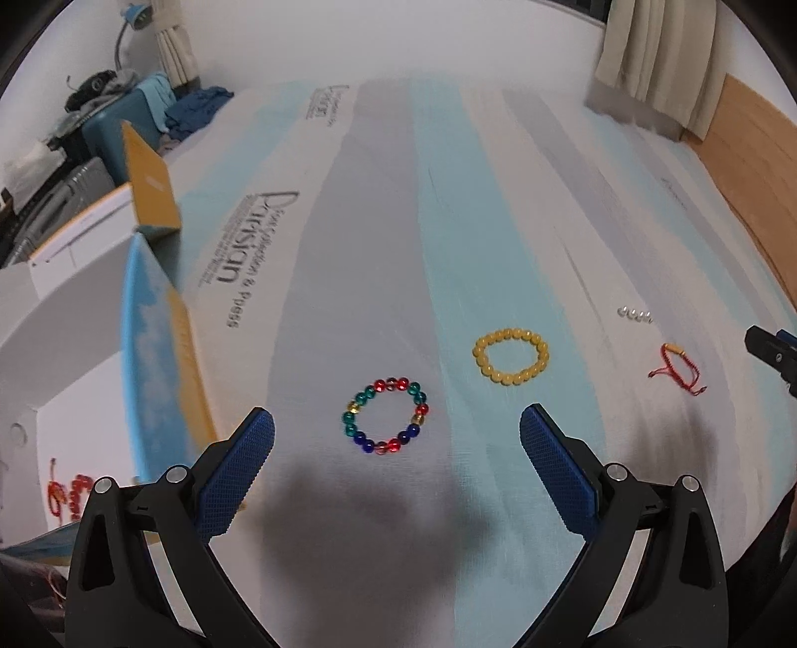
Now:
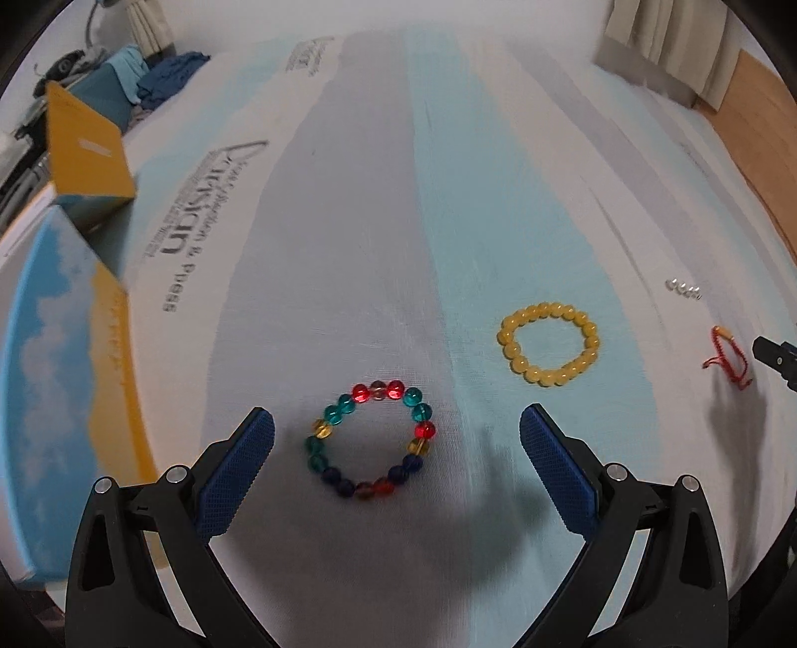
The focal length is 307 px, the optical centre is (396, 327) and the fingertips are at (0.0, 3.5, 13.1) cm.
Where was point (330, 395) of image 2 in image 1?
[359, 386]
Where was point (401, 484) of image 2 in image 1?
[405, 444]
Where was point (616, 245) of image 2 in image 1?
[575, 283]
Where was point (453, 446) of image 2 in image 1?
[441, 420]
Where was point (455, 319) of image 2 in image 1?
[443, 339]
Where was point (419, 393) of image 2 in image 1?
[418, 386]
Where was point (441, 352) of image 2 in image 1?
[433, 359]
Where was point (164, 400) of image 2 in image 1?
[232, 391]
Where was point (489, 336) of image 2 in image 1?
[466, 350]
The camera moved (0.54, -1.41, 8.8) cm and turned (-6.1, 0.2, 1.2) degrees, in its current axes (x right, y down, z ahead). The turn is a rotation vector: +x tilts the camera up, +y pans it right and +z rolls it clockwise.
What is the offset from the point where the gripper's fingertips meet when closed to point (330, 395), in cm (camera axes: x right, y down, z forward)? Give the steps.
Match in image 1: (359, 386)
Lens distortion: small
Corrected for the turn = (359, 386) rotated by (6.1, -0.2, -1.2) degrees = (359, 353)
Shift in y = 353 − 395 = -42 px
Pixels from centre = 353 − 327 = 26 px
Depth = (focal length × move down − pixels from centre × move ahead) ÷ shift = (307 × (-1.41) − 26 × 8.8) ÷ (-42) = (-432.87 − 228.8) ÷ (-42) = -661.67 ÷ (-42) = 15.8 cm
Right of the camera = (x − centre x) × depth ÷ focal length = (330 − 396) × 15.8 ÷ 307 = -3.4 cm
Down from the camera = (y − centre y) × depth ÷ focal length = (395 − 327) × 15.8 ÷ 307 = 3.5 cm
Offset = (right, down, depth) − fingertips = (-3.4, 3.5, 15.8) − (0.0, 3.5, 13.1) = (-3.4, 0.0, 2.7) cm
Between the fingers? no
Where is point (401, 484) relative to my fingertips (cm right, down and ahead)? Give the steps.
Match in image 1: (405, 444)
Lens distortion: too large to triangulate
Estimated depth ≈ 13.8 cm
Right of the camera ≈ 0.3 cm
Down from the camera ≈ 7.8 cm
Offset = (right, down, depth) − fingertips = (0.3, 7.8, 13.8) − (0.0, 3.5, 13.1) = (0.3, 4.3, 0.7) cm
Between the fingers? no
